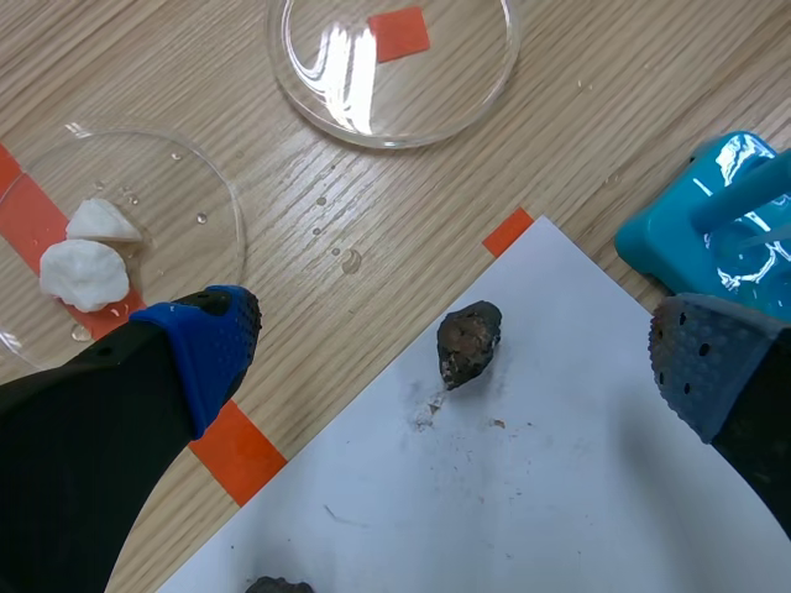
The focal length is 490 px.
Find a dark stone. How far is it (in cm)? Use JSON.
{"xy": [471, 344], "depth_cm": 14.0}
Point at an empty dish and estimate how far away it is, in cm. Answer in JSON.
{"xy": [391, 61], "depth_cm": 17.9}
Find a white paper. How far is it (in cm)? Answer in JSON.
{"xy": [555, 494], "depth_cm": 15.2}
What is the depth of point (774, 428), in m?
0.082
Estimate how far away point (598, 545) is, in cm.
14.9
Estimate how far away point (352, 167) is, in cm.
17.2
